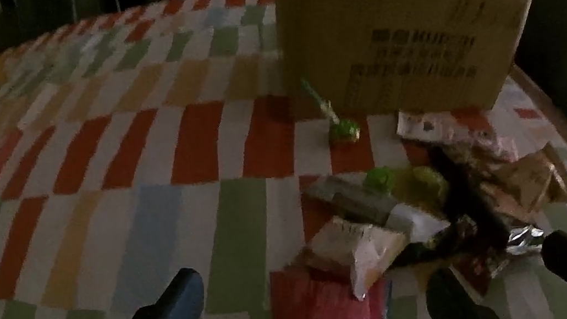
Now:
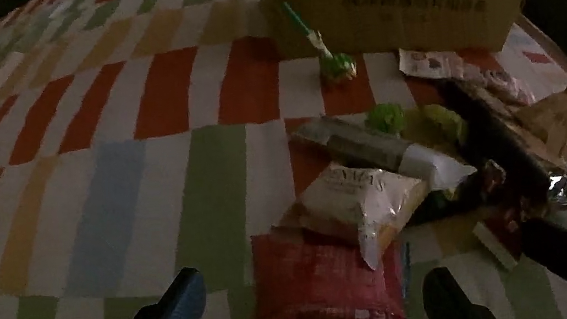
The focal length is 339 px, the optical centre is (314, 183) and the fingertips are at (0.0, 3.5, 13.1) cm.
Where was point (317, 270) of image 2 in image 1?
[318, 299]
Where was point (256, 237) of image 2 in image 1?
[273, 273]
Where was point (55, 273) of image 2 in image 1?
[102, 292]
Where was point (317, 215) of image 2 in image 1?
[321, 258]
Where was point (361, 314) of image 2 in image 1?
out of view
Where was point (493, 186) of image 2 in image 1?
[463, 238]
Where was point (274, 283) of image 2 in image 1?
[285, 308]
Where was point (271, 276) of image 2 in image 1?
[283, 303]
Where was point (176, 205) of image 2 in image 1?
[208, 244]
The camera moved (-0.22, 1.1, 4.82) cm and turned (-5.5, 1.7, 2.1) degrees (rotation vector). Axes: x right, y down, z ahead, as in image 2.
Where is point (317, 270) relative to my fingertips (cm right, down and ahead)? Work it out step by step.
In image 1: (318, 299)
Lens distortion: small
Corrected for the turn = (318, 299) rotated by (5.5, -1.7, -2.1) degrees = (312, 264)
Parallax in y = 264 - 270 = -6 px, too small to triangulate
Estimated depth ≈ 13.1 cm
Right of the camera = (x - centre x) · depth / focal length = (317 - 314) · 13.1 / 339 = 0.1 cm
Down from the camera = (y - centre y) · depth / focal length = (270 - 183) · 13.1 / 339 = 3.4 cm
Offset = (right, down, depth) - fingertips = (0.1, 3.4, 13.1) - (0.0, 3.5, 13.1) = (0.1, -0.1, 0.0) cm
Is that point where the fingertips would close? yes
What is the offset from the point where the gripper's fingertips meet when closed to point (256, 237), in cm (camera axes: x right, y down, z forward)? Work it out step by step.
In image 1: (273, 273)
Lens distortion: small
Corrected for the turn = (273, 273) rotated by (5.5, -1.7, -2.1) degrees = (266, 241)
Parallax in x = 266 - 256 = 10 px
Pixels from centre = 266 - 314 = -48 px
Depth = (focal length · move right - pixels from centre · move ahead) / parallax = (339 · (-0.22) - (-48) · 4.82) / 10 = (-74.58 - (-231.36)) / 10 = 156.78 / 10 = 15.7 cm
Right of the camera = (x - centre x) · depth / focal length = (256 - 314) · 15.7 / 339 = -2.7 cm
Down from the camera = (y - centre y) · depth / focal length = (237 - 183) · 15.7 / 339 = 2.5 cm
Offset = (right, down, depth) - fingertips = (-2.7, 2.5, 15.7) - (0.0, 3.5, 13.1) = (-2.7, -1.0, 2.6) cm
Is that point where the fingertips would close? no
